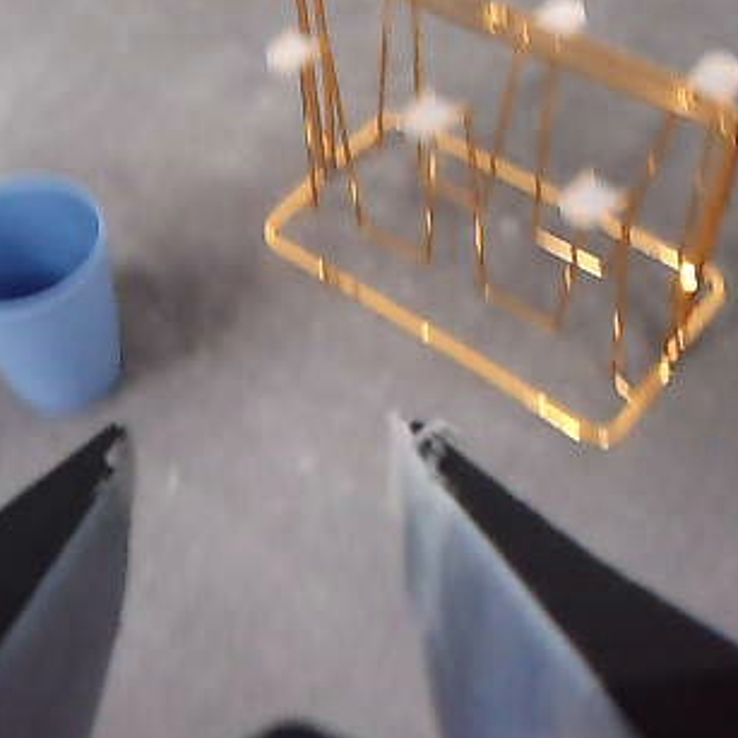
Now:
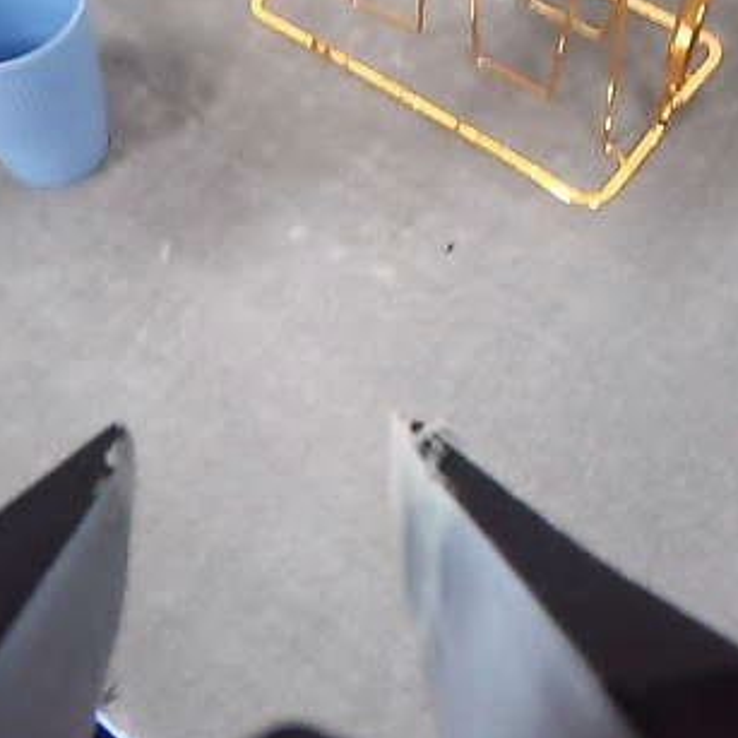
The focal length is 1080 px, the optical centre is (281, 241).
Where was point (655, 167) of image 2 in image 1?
[664, 404]
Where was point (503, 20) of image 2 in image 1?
[509, 251]
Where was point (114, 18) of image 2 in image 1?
[131, 243]
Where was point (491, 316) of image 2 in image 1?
hidden
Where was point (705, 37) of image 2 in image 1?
[708, 272]
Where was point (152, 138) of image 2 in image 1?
[164, 363]
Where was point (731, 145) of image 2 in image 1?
out of view
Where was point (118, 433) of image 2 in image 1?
on the gripper
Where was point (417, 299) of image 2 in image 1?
hidden
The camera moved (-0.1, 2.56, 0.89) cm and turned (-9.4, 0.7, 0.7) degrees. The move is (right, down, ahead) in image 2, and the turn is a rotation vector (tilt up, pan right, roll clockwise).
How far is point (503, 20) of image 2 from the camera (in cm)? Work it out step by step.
Same point in image 1: (509, 251)
Lens distortion: small
With the camera's turn undone = (509, 251) rotated by (9.4, -0.7, -0.7) degrees = (497, 70)
Disparity in y = 70 - 20 = 50 px
Pixels from centre = 70 - 241 = -171 px
Depth = (focal length · move down - pixels from centre · move ahead) / disparity = (1080 · 2.56 - (-171) · 0.89) / 50 = (2764.8 - (-152.19)) / 50 = 2916.99 / 50 = 58.3 cm
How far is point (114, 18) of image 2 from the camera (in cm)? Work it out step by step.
Same point in image 1: (131, 243)
Lens distortion: small
With the camera's turn undone = (131, 243) rotated by (9.4, -0.7, -0.7) degrees = (114, 66)
Disparity in y = 66 - 18 = 48 px
Pixels from centre = 66 - 241 = -175 px
Depth = (focal length · move down - pixels from centre · move ahead) / disparity = (1080 · 2.56 - (-175) · 0.89) / 48 = (2764.8 - (-155.75)) / 48 = 2920.55 / 48 = 60.8 cm
